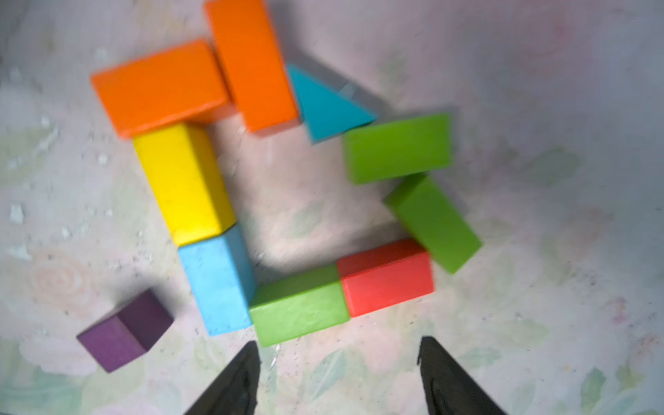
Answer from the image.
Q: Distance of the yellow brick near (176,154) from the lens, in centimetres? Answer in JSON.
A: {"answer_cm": 12.4}
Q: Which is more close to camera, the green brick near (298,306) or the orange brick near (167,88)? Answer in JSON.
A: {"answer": "orange brick"}
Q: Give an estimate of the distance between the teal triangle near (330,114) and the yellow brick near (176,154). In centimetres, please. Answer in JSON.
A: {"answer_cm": 8.5}
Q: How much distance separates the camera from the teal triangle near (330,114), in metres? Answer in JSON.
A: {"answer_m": 0.128}
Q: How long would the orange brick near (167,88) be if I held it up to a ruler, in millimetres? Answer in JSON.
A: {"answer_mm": 59}
